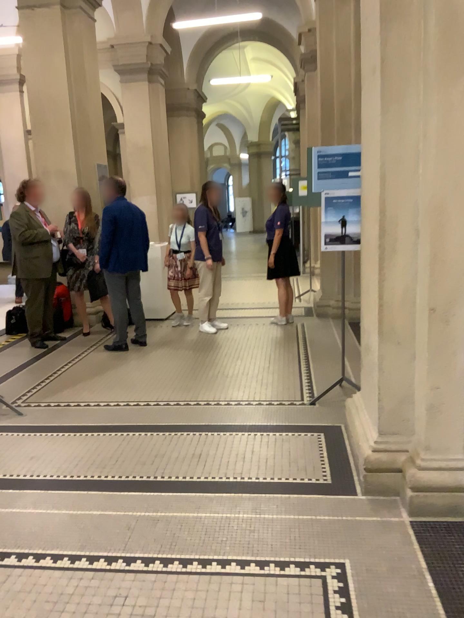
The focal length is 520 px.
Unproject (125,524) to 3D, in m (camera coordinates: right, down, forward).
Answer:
(-0.49, 1.03, 2.39)

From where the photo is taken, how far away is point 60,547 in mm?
2199

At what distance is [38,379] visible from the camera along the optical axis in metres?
4.45

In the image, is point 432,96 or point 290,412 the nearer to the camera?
point 432,96

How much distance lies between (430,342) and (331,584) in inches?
42.5

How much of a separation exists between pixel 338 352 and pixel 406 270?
259 cm

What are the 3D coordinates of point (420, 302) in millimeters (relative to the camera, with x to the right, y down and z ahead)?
(848, -2, 2311)

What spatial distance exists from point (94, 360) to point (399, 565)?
354 cm

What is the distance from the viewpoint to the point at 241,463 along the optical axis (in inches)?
115

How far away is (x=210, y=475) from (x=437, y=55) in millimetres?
2273

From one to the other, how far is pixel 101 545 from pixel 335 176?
8.73 ft

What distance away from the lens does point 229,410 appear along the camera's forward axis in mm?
3670

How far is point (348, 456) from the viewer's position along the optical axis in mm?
2857

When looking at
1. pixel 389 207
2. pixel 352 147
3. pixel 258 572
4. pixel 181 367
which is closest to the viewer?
pixel 258 572

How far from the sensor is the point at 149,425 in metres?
3.52

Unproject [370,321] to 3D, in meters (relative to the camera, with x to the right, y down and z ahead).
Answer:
(0.69, 0.09, 2.56)

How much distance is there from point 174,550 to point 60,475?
3.22 feet

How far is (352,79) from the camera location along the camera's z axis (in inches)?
118

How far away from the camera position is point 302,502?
251cm

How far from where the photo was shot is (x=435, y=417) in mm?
2346

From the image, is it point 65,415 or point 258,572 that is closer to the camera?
point 258,572

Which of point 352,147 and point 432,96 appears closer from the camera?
point 432,96

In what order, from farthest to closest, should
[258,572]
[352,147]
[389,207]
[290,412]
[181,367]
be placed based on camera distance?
[181,367]
[290,412]
[352,147]
[389,207]
[258,572]
